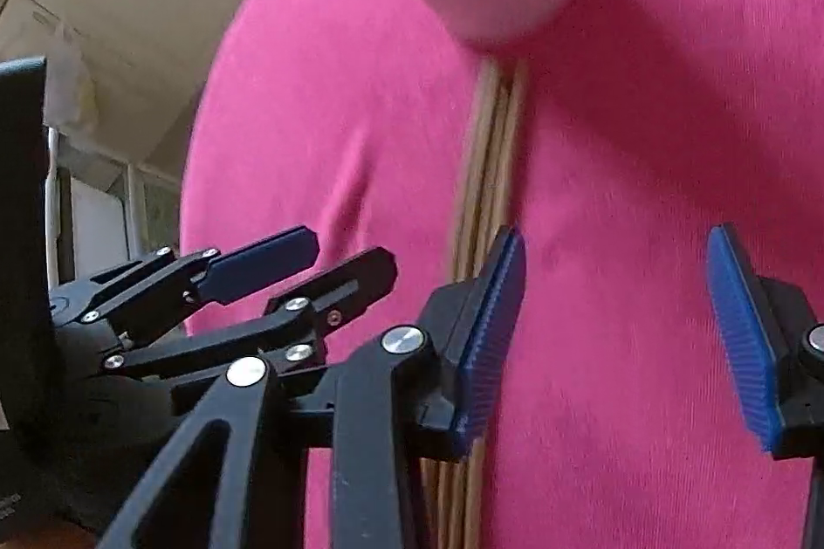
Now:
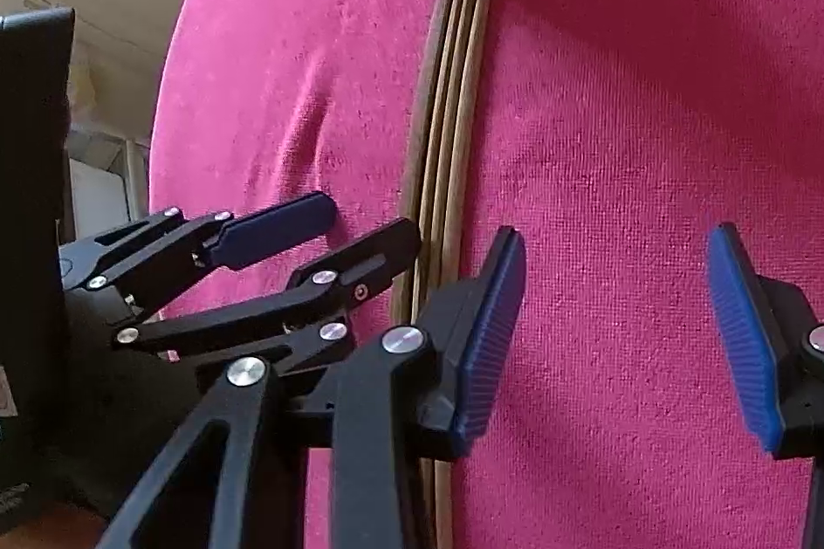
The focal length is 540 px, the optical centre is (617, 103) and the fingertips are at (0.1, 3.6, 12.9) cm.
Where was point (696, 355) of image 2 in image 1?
[702, 406]
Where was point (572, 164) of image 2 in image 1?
[600, 249]
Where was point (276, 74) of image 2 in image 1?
[318, 143]
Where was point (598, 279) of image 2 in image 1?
[620, 345]
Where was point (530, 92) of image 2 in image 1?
[563, 183]
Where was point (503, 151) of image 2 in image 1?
[540, 234]
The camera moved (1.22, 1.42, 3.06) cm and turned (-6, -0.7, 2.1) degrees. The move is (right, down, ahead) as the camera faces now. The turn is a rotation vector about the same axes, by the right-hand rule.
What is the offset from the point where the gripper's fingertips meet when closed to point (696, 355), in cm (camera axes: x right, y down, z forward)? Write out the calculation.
In image 1: (702, 406)
Lens distortion: too large to triangulate
Estimated depth ~ 14.9 cm
Right of the camera ~ 2.4 cm
Down from the camera ~ 7.6 cm
Offset = (right, down, depth) - fingertips = (2.4, 7.6, 14.9) - (0.1, 3.6, 12.9) = (2.3, 4.0, 2.0) cm
Between the fingers? no
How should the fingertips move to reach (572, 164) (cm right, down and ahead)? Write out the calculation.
In image 1: (600, 249)
Lens distortion: small
Without the rotation = (600, 249) rotated by (6, 0.7, -2.1) degrees = (611, 190)
Shift in x = 611 - 572 = 39 px
Pixels from centre = 611 - 617 = -6 px
Depth = (focal length * move right - pixels from centre * move ahead) / shift = (540 * 1.22 - (-6) * 3.06) / 39 = (658.8 - (-18.36)) / 39 = 677.16 / 39 = 17.4 cm
Right of the camera = (x - centre x) * depth / focal length = (572 - 617) * 17.4 / 540 = -1.4 cm
Down from the camera = (y - centre y) * depth / focal length = (164 - 103) * 17.4 / 540 = 2.0 cm
Offset = (right, down, depth) - fingertips = (-1.4, 2.0, 17.4) - (0.1, 3.6, 12.9) = (-1.5, -1.6, 4.5) cm
Between the fingers? no
